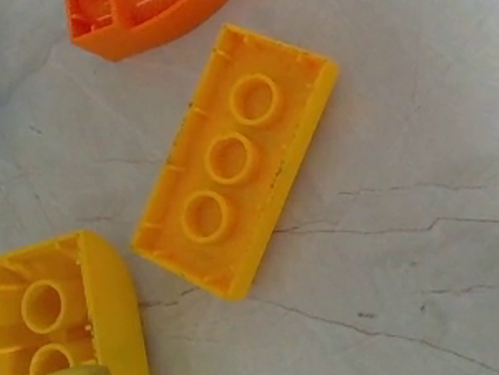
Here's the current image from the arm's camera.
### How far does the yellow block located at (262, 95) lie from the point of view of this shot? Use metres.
The depth is 0.168 m.

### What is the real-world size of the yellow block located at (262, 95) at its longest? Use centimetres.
Best guess, 6.3 cm.

